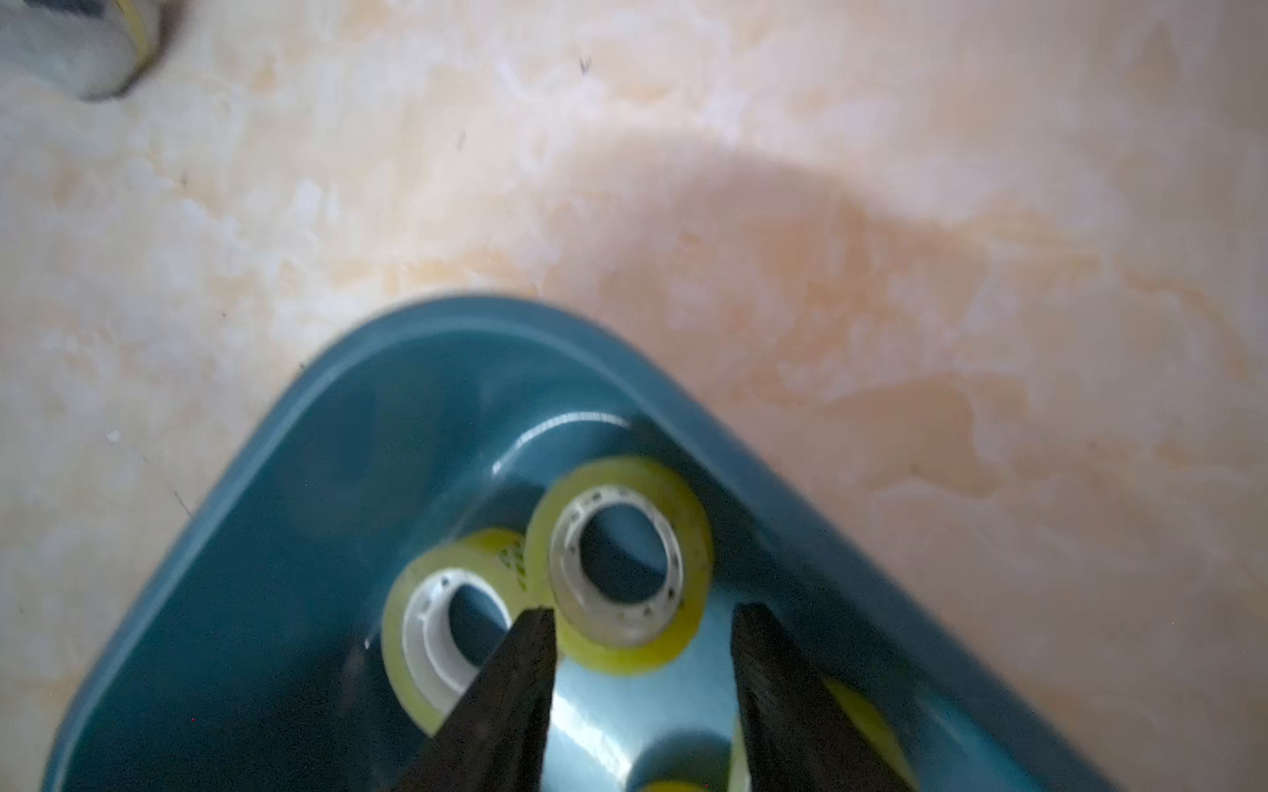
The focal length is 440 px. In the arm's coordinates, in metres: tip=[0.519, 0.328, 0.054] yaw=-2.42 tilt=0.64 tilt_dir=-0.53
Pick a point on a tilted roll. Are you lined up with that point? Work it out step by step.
Tilted roll: at (622, 555)
Going straight down, the gripper lands at: (649, 621)
Error right in the picture ≈ -0.010 m
Error up in the picture ≈ 0.013 m
Picture right, in the arm's axes = (cos(yaw), sin(yaw)) = (cos(-2.42), sin(-2.42)) = (-0.751, -0.661)
Picture up, in the arm's axes = (-sin(yaw), cos(yaw)) = (0.661, -0.751)
Move = error right × picture right + error up × picture up = -0.010 × (-0.751, -0.661) + 0.013 × (0.661, -0.751) = (0.016, -0.003) m
New position = tip + move = (0.519, 0.328) + (0.016, -0.003) = (0.535, 0.325) m
Length of the move = √(0.016² + (-0.003)²) = 0.016 m
Lined up (within 0.02 m)? 0.016 < 0.02, so yes
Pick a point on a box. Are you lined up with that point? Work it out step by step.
Box: at (273, 451)
Going straight down, the gripper lands at: (649, 621)
Error right in the picture ≈ -0.060 m
Error up in the picture ≈ 0.038 m
Picture right, in the arm's axes = (cos(yaw), sin(yaw)) = (cos(-2.42), sin(-2.42)) = (-0.751, -0.661)
Picture up, in the arm's axes = (-sin(yaw), cos(yaw)) = (0.661, -0.751)
Move = error right × picture right + error up × picture up = -0.060 × (-0.751, -0.661) + 0.038 × (0.661, -0.751) = (0.070, 0.011) m
New position = tip + move = (0.519, 0.328) + (0.070, 0.011) = (0.589, 0.339) m
Length of the move = √(0.070² + 0.011²) = 0.071 m
Lined up (within 0.02 m)? 0.071 ≥ 0.02, so no
